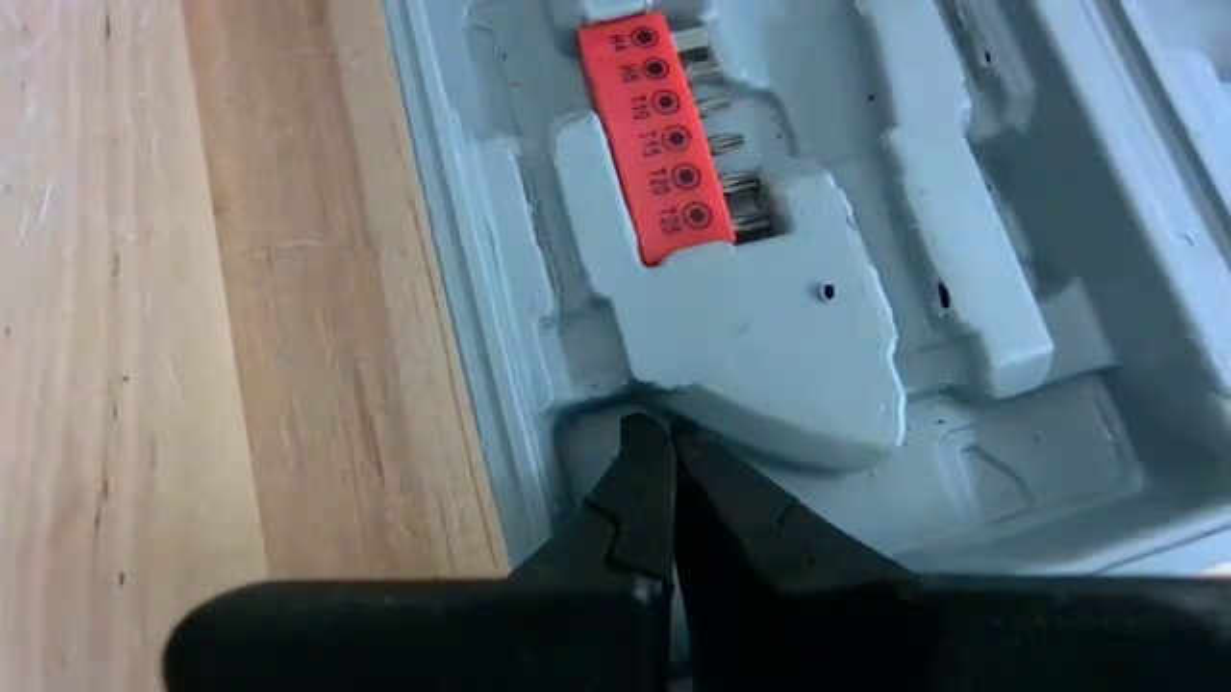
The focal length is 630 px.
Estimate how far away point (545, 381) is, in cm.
11.0
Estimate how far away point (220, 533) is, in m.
0.11
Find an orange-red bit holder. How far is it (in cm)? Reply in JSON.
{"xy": [662, 133], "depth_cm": 11.9}
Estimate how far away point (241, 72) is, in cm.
12.3
